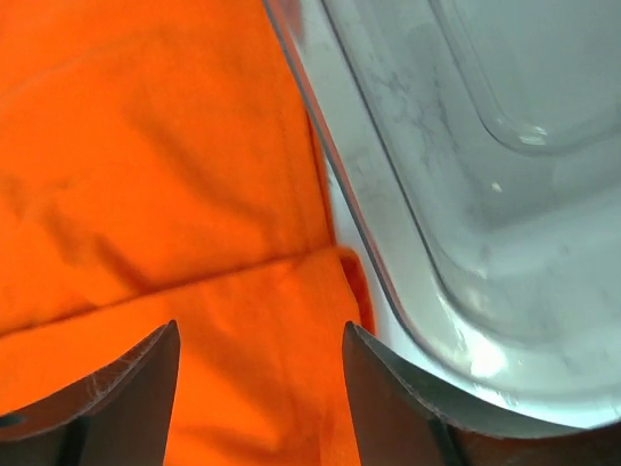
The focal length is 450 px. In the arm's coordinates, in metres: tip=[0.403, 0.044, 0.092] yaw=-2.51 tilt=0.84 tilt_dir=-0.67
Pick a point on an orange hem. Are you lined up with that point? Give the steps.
Orange hem: pixel (131, 171)
Where the gripper would land if it went straight down: (303, 307)
Error right in the image ≈ -0.092 m
Error up in the image ≈ 0.070 m
Image right, in the arm's axes = (cos(yaw), sin(yaw)) = (cos(-2.51), sin(-2.51)) = (-0.807, -0.590)
Image up, in the arm's axes = (-sin(yaw), cos(yaw)) = (0.590, -0.807)
Move = error right * image right + error up * image up = -0.092 * (-0.807, -0.590) + 0.070 * (0.590, -0.807) = (0.116, -0.002) m
New position = tip + move = (0.403, 0.044) + (0.116, -0.002) = (0.519, 0.042) m
Length of the move = sqrt(0.116^2 + (-0.002)^2) = 0.116 m
Lined up (within 0.02 m)? 0.116 >= 0.02, so no
